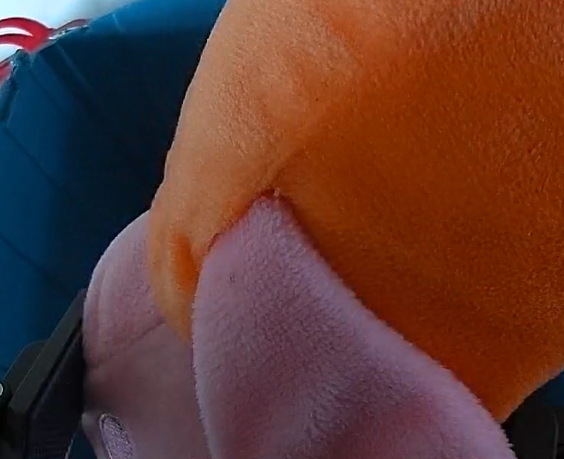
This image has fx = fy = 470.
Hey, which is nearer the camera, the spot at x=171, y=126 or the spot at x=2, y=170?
The spot at x=2, y=170
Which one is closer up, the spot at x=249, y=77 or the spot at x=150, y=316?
The spot at x=249, y=77
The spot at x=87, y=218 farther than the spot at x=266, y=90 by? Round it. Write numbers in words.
Fifteen inches
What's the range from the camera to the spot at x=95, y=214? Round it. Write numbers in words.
Nineteen inches
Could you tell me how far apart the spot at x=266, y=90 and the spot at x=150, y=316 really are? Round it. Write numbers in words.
Two inches
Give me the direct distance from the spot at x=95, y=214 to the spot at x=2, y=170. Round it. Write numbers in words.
Five inches
